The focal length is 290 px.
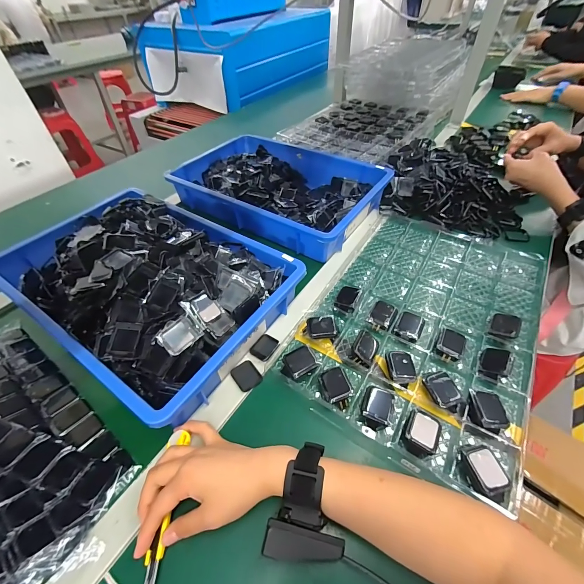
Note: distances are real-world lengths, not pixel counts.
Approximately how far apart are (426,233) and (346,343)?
0.310 metres

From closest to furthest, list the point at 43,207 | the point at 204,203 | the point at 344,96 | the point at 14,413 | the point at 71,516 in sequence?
the point at 71,516 → the point at 14,413 → the point at 204,203 → the point at 43,207 → the point at 344,96

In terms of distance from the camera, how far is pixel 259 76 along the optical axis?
1.376 metres

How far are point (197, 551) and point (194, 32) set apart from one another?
5.901ft

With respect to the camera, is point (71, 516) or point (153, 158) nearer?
point (71, 516)

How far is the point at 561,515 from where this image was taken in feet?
1.795

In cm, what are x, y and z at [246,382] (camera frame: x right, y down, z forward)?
(-6.2, 12.2, 39.9)

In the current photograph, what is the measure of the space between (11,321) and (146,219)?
0.273 meters

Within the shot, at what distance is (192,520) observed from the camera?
0.905 feet

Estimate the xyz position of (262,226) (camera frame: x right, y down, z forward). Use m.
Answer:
(-0.057, -0.128, 0.579)

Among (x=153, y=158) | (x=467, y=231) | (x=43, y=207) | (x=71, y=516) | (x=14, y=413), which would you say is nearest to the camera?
(x=71, y=516)

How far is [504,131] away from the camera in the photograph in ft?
3.026

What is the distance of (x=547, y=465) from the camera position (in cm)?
60.0

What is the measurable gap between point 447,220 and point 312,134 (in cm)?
46.9

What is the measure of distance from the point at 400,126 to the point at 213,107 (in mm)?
954

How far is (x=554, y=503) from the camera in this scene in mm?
568

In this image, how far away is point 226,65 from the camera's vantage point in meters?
1.245

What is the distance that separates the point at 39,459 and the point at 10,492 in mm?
32

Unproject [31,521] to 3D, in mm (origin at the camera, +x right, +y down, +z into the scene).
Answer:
(-252, 223, 285)

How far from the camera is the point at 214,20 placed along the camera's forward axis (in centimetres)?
134.5

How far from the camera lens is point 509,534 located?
0.797 ft

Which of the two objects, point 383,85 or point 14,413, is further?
point 383,85

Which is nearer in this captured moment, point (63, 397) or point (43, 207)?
point (63, 397)
